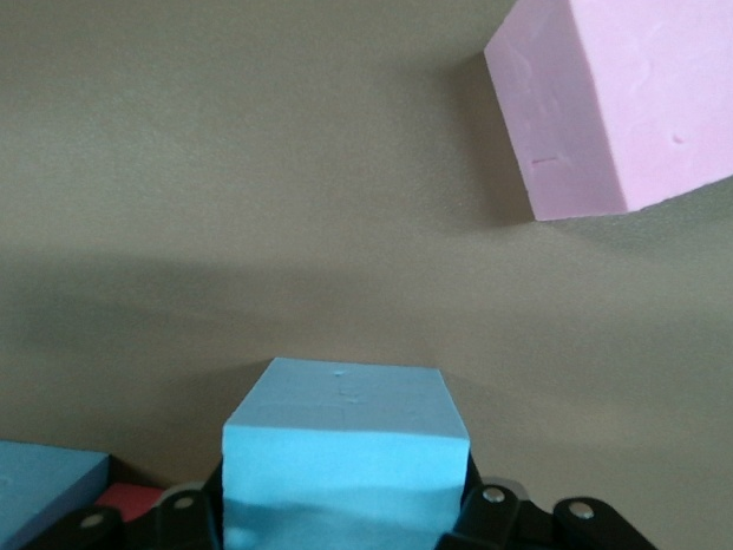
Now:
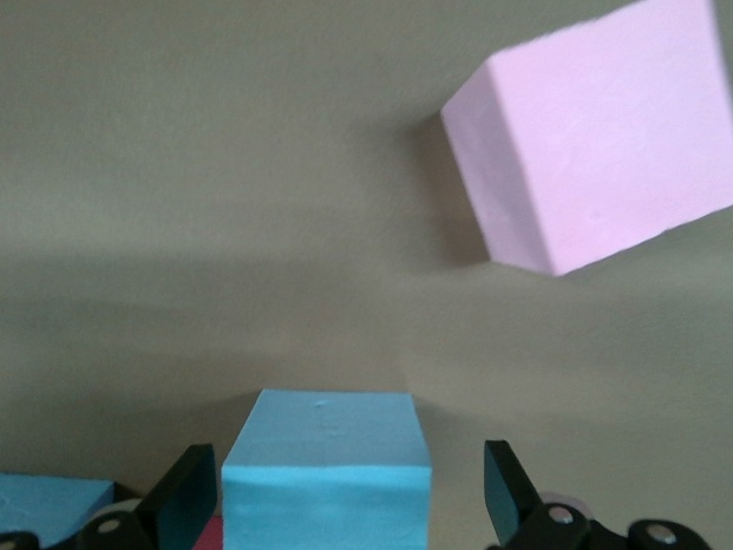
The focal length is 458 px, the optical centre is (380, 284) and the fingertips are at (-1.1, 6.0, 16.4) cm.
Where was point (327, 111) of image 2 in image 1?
[358, 48]
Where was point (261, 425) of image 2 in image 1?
[272, 389]
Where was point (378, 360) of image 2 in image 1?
[405, 330]
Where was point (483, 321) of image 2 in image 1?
[524, 289]
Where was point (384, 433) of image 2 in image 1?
[411, 403]
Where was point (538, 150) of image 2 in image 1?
[611, 60]
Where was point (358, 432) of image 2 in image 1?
[381, 400]
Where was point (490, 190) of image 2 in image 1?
[540, 131]
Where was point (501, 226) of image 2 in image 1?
[551, 174]
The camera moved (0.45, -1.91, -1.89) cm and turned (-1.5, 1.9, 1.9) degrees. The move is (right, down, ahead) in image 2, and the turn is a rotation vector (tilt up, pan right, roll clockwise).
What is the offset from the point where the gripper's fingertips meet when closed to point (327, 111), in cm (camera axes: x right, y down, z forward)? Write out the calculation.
Same point in image 1: (358, 48)
Lens distortion: small
Without the rotation = (358, 48) rotated by (1.5, -1.9, -1.9) degrees = (334, 33)
Disparity in y = 33 - 111 = -78 px
Pixels from centre = 33 - 284 = -251 px
Depth = (focal length · move down - pixels from centre · move ahead) / disparity = (458 · (-1.91) - (-251) · (-1.89)) / (-78) = (-874.78 - 474.39) / (-78) = -1349.17 / (-78) = 17.3 cm
Right of the camera = (x - centre x) · depth / focal length = (327 - 380) · 17.3 / 458 = -2.0 cm
Down from the camera = (y - centre y) · depth / focal length = (111 - 284) · 17.3 / 458 = -6.5 cm
Offset = (right, down, depth) - fingertips = (-2.0, -6.5, 17.3) - (-1.1, 6.0, 16.4) = (-0.9, -12.5, 0.9) cm
Would the fingertips close on that exact spot? no
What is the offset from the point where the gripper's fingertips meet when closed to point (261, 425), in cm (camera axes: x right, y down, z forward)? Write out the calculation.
Same point in image 1: (272, 389)
Lens distortion: small
Without the rotation = (272, 389) rotated by (1.5, -1.9, -1.9) degrees = (260, 381)
Disparity in y = 381 - 425 = -44 px
Pixels from centre = 381 - 284 = 97 px
Depth = (focal length · move down - pixels from centre · move ahead) / disparity = (458 · (-1.91) - 97 · (-1.89)) / (-44) = (-874.78 - (-183.33)) / (-44) = -691.45 / (-44) = 15.7 cm
Right of the camera = (x - centre x) · depth / focal length = (261 - 380) · 15.7 / 458 = -4.1 cm
Down from the camera = (y - centre y) · depth / focal length = (425 - 284) · 15.7 / 458 = 4.8 cm
Offset = (right, down, depth) - fingertips = (-4.1, 4.8, 15.7) - (-1.1, 6.0, 16.4) = (-3.0, -1.2, -0.7) cm
Would the fingertips close on that exact spot? maybe
